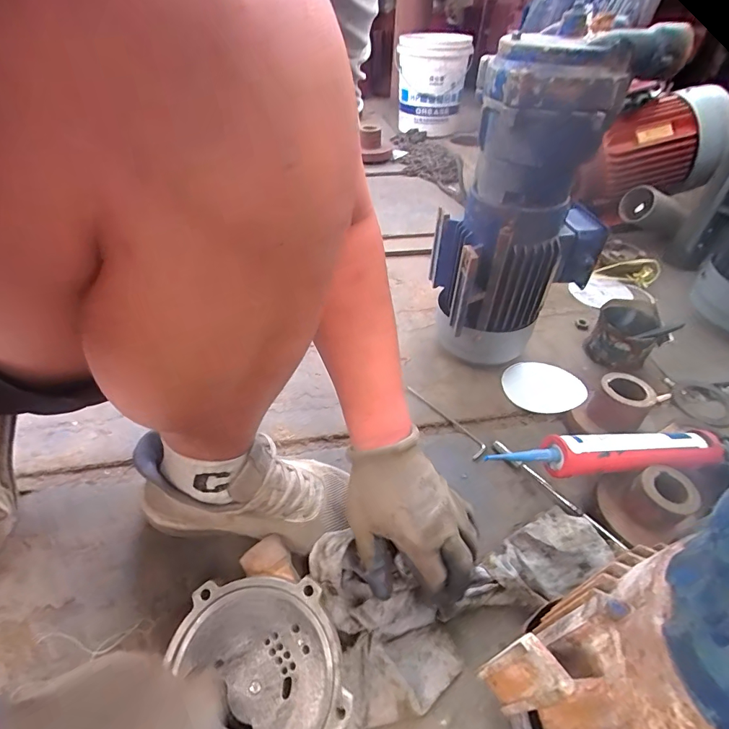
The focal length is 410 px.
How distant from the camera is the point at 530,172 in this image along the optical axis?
0.52 metres

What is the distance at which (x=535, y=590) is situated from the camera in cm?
46.3

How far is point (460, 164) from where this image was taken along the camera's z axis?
1342mm

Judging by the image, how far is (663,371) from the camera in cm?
73.1

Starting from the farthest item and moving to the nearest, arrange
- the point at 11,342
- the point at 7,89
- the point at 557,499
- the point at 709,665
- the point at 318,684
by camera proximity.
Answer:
the point at 557,499
the point at 318,684
the point at 11,342
the point at 709,665
the point at 7,89

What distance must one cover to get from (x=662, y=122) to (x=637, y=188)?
10.63 inches

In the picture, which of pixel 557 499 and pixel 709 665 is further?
pixel 557 499

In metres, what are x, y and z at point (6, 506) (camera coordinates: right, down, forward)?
(-0.446, 0.177, 0.515)

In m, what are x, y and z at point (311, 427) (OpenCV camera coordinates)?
(-0.083, 0.098, 0.644)

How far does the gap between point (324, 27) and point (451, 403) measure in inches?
23.27

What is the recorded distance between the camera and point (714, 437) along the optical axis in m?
0.56

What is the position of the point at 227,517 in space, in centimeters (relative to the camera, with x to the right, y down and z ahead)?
(-15.1, 16.8, 45.4)

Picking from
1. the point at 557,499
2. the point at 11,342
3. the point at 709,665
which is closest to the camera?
the point at 709,665

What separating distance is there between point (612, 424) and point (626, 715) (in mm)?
430

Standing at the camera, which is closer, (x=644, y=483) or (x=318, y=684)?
(x=318, y=684)

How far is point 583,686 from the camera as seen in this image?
10.08 inches

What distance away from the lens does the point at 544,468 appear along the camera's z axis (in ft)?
1.81

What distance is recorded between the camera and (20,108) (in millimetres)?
132

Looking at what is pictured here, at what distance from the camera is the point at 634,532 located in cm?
50.3

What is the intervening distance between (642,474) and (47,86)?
61.7 cm

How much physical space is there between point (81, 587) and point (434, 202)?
1248mm

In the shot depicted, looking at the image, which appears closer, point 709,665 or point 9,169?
point 9,169

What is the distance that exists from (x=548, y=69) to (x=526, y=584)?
57.2 cm
